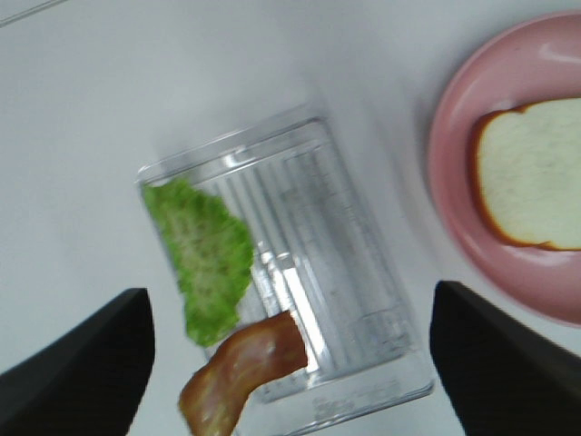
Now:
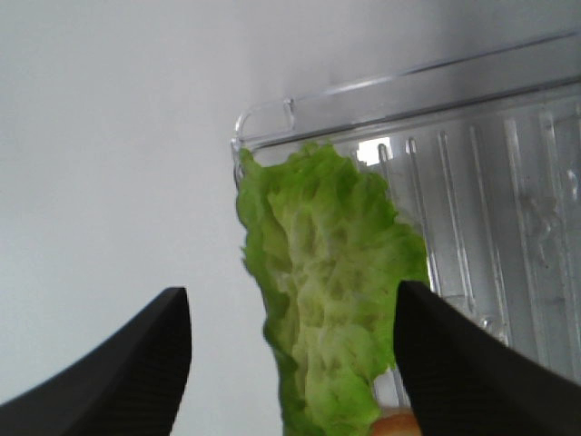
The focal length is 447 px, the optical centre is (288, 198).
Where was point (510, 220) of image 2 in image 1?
[281, 205]
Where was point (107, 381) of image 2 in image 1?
on the gripper
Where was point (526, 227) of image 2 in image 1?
[289, 207]
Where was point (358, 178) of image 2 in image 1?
[206, 198]
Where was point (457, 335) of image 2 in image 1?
on the gripper
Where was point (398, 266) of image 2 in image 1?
[234, 240]
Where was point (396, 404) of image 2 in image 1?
[251, 321]
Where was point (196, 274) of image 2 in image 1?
[124, 277]
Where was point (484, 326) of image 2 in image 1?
[283, 262]
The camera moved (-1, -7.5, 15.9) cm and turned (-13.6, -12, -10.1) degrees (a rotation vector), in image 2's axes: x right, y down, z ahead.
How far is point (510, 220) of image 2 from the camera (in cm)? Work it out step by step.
In image 1: (281, 205)
Lens distortion: small
With the camera's turn undone = (281, 205) rotated by (13.6, 12, 10.1) degrees = (385, 104)
Parallax in x = 385 - 510 = -125 px
Pixels from centre = 385 - 288 = 97 px
Depth = (focal length * move right - pixels from centre * move ahead) / parallax = (447 * (-1) - 97 * 15.9) / (-125) = (-447 - 1542.3) / (-125) = -1989.3 / (-125) = 15.9 cm
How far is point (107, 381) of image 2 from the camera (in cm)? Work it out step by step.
In image 1: it moves with the camera, so can't triangulate
Depth: about 7.5 cm
